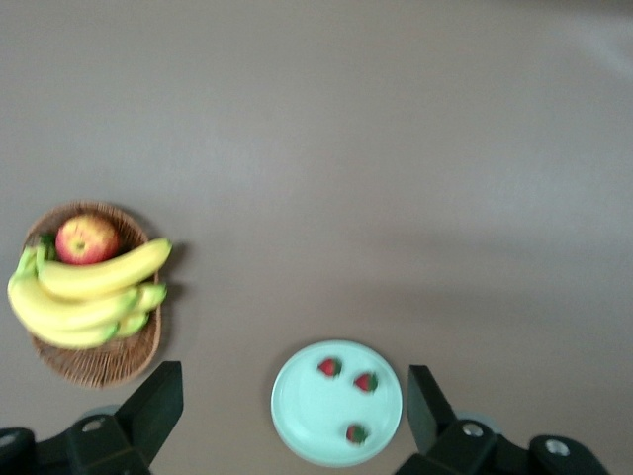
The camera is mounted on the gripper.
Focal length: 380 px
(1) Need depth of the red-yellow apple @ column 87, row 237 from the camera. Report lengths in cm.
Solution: Seen from the camera, the red-yellow apple @ column 87, row 237 lies at a depth of 52.0 cm.
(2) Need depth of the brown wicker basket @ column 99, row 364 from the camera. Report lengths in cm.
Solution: Seen from the camera, the brown wicker basket @ column 99, row 364 lies at a depth of 59.3 cm.
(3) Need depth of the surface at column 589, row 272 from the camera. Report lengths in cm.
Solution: Seen from the camera, the surface at column 589, row 272 lies at a depth of 57.5 cm.
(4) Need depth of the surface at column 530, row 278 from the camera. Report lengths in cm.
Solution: Seen from the camera, the surface at column 530, row 278 lies at a depth of 57.8 cm.
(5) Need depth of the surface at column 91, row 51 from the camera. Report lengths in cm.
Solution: Seen from the camera, the surface at column 91, row 51 lies at a depth of 55.2 cm.
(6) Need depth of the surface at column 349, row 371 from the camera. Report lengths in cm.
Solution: Seen from the camera, the surface at column 349, row 371 lies at a depth of 59.5 cm.
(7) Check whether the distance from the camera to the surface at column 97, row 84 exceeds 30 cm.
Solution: Yep
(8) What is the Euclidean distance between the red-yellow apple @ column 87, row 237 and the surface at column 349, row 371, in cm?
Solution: From the red-yellow apple @ column 87, row 237 to the surface at column 349, row 371 it is 42.5 cm.
